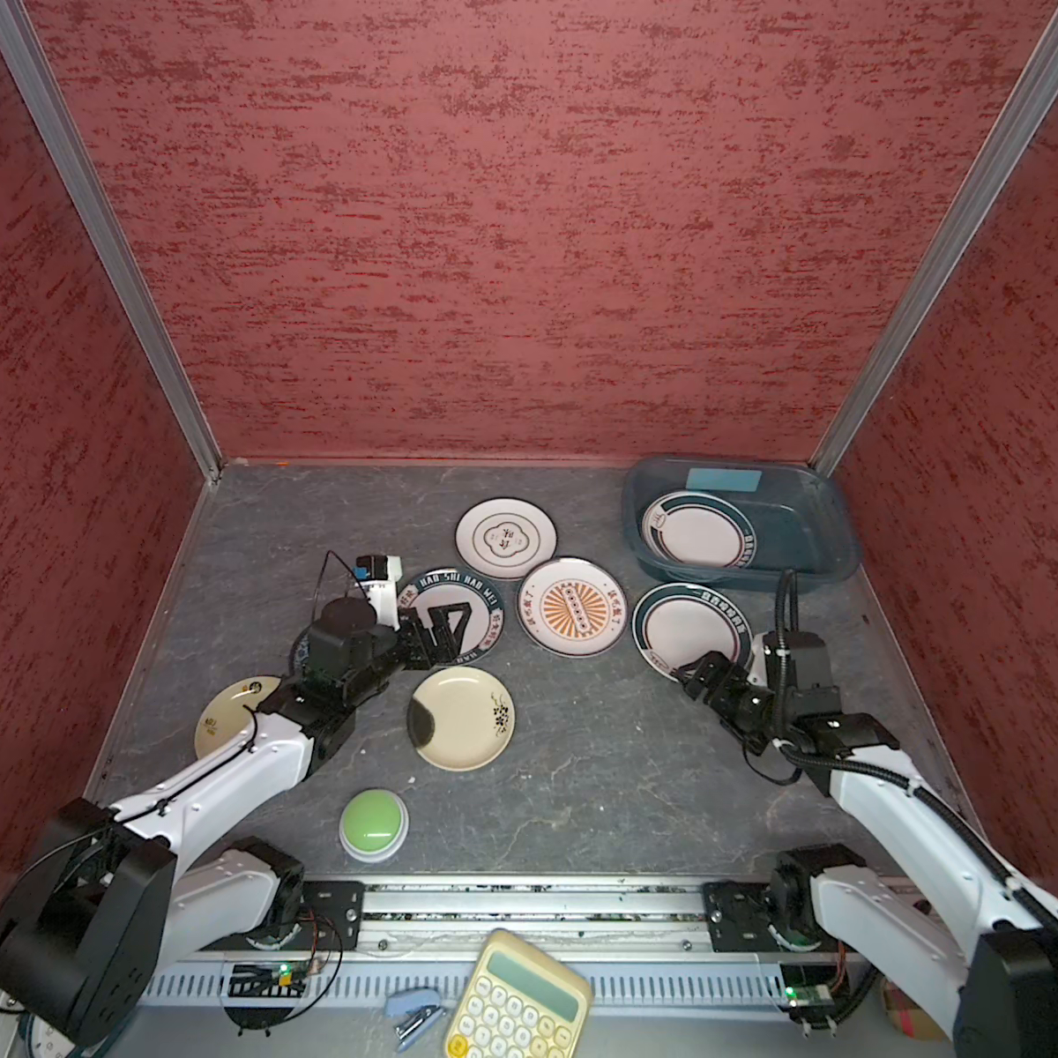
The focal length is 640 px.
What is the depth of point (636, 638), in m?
0.984
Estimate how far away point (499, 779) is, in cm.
86.3
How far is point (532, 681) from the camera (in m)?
0.957
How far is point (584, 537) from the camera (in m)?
1.137
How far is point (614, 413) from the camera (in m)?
1.185
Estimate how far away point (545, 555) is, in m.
1.099
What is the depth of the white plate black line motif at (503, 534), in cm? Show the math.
Physical span: about 16.8 cm
Edges: (471, 502), (535, 566)
Span in pixels = sqrt((535 - 471)^2 + (566 - 502)^2) = 91 px
Distance from the camera = focal length * physical span / span in pixels = 640 * 16.8 / 91 = 118.2 cm
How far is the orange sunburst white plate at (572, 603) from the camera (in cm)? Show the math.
Physical span: about 17.8 cm
Edges: (517, 603), (627, 603)
Span in pixels = 627 - 517 = 110 px
Distance from the camera = focal length * physical span / span in pixels = 640 * 17.8 / 110 = 103.6 cm
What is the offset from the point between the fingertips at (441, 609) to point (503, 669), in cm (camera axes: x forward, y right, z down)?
11.8, 8.6, 10.7
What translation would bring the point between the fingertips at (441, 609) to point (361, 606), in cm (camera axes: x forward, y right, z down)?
-17.2, -7.2, -2.7
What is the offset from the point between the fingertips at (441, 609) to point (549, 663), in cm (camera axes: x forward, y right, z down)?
12.5, 15.6, 9.9
